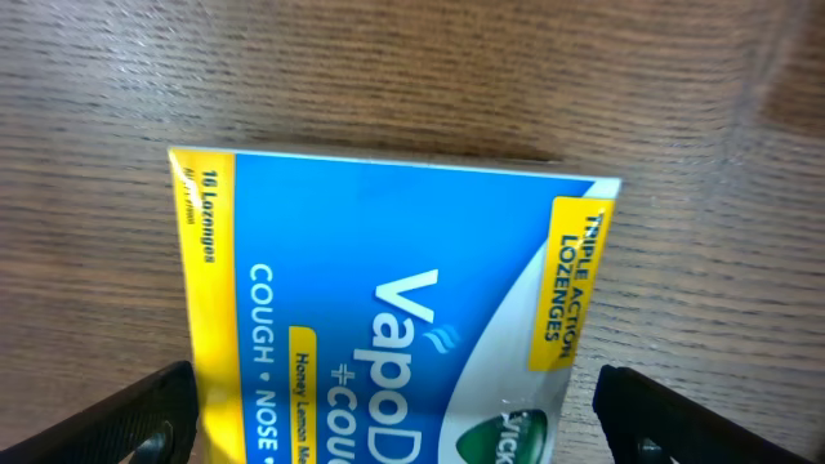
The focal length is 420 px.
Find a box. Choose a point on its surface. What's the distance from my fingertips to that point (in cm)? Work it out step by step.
Where the fingertips would meet: pixel (407, 384), depth ≈ 9.5 cm
Box: pixel (391, 270), depth ≈ 7.6 cm
Ahead = object depth - fingertip depth = 7.6 - 9.5 = -1.9 cm
Right of the fingertips ≈ -0.3 cm
Down from the fingertips ≈ -2.8 cm
Distance = √(ahead² + right² + down²) = √((-1.9)² + (-0.3)² + (-2.8)²) = 3.4 cm
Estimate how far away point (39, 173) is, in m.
0.105
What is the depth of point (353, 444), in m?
0.087
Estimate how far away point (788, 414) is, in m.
0.120
